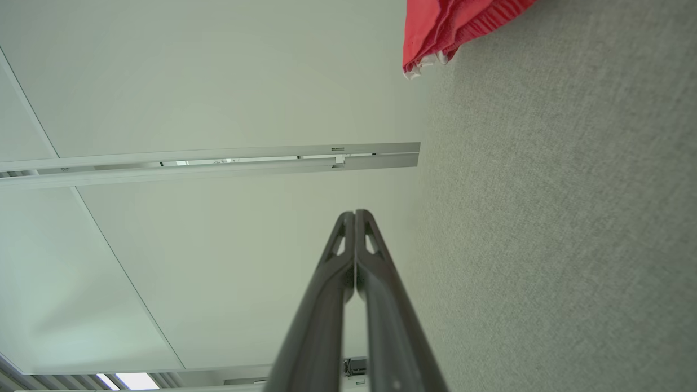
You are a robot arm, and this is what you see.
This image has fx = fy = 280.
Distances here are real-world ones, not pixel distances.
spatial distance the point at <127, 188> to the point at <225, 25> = 51 cm.
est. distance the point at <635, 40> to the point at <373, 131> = 64 cm.
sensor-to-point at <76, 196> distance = 73 cm.
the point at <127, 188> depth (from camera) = 74 cm.
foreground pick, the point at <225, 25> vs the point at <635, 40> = The point at <635, 40>.
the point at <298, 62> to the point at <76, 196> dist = 72 cm.
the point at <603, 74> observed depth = 13 cm.
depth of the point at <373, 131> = 75 cm.
